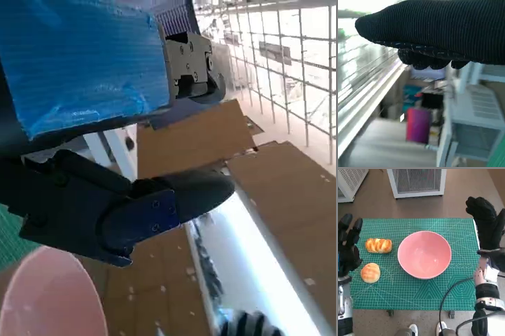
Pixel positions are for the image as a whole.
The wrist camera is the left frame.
How far does the camera sit from the pink bowl at pixel 52,294, in m? Return JSON. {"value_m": 0.3}
What's the camera depth reading for point 300,303, in m? Return JSON. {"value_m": 2.0}
i need the depth for point 45,283
[m] Return JSON. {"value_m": 0.3}
Relative to the camera, is point 266,175 nearer than point 156,138? Return JSON. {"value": true}
Is it point 230,273 or point 272,155 that's closer to the camera? Return JSON. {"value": "point 230,273"}
Range to point 236,276, in m? Return JSON. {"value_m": 2.5}
